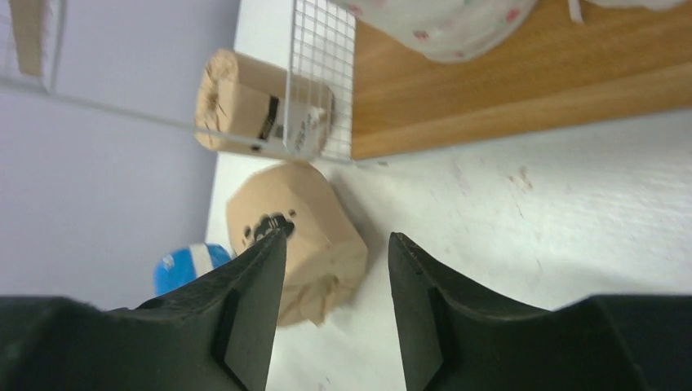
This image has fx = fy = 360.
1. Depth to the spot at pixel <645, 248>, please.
about 18.1 cm
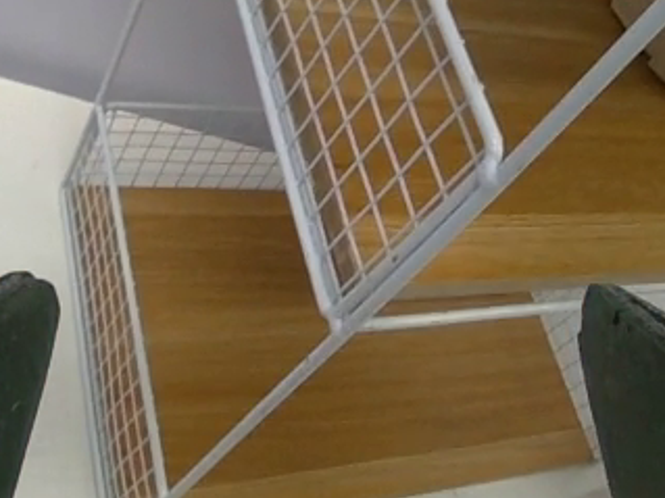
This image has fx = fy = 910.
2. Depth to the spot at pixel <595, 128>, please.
about 31.4 cm
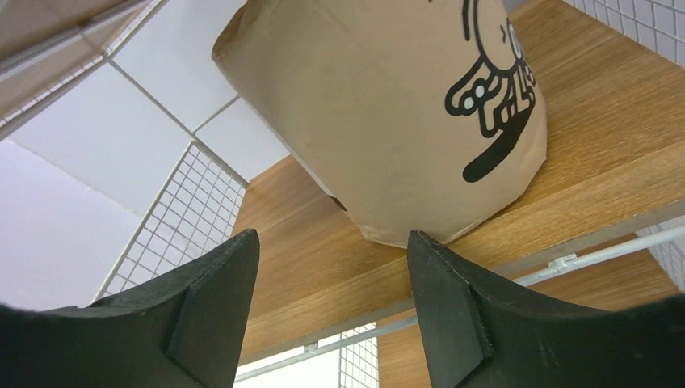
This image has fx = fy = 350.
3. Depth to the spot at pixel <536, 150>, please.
about 13.9 cm
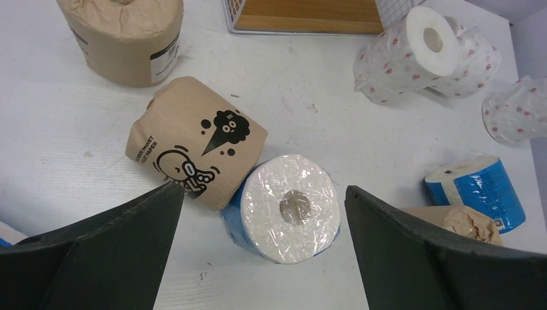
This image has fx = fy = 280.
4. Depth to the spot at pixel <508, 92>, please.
about 56.6 cm
